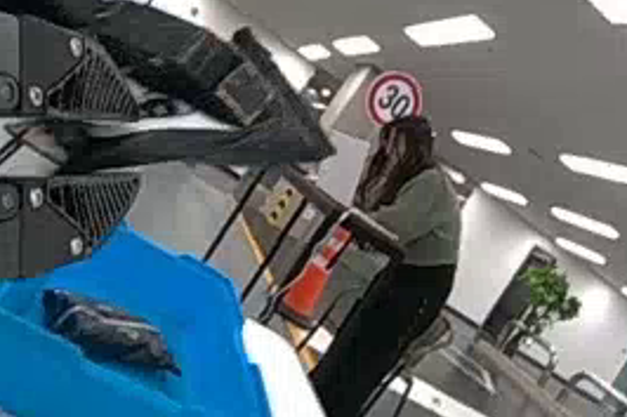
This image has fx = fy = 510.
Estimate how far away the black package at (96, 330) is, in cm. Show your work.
Actual span ≈ 12.3 cm
Endpoints: (45, 313), (172, 355)
Apparent span = √((172 - 45)² + (355 - 313)²) = 134 px
Depth = focal length × actual span / apparent span = 510 × 12.3 / 134 = 46.8 cm
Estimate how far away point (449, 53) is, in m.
4.686
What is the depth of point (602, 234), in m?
6.351
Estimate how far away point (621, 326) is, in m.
6.532
